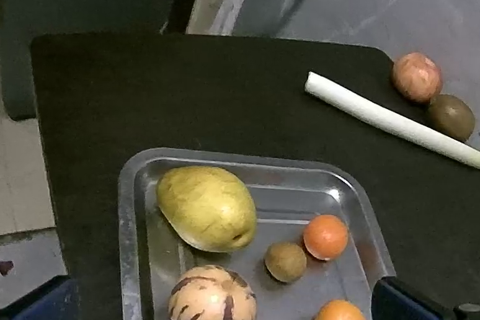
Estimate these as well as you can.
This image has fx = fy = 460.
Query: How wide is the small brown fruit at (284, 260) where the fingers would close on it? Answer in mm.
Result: Something like 31 millimetres.
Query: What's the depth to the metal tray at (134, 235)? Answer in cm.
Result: I'd estimate 29.8 centimetres.
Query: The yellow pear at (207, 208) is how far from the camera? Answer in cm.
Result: Maybe 28.9 centimetres.
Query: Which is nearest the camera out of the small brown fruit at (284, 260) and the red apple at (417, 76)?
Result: It looks like the small brown fruit is nearer.
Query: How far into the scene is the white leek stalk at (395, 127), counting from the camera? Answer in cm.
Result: Around 48.0 centimetres.
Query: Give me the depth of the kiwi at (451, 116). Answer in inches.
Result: It's roughly 19.7 inches from the lens.
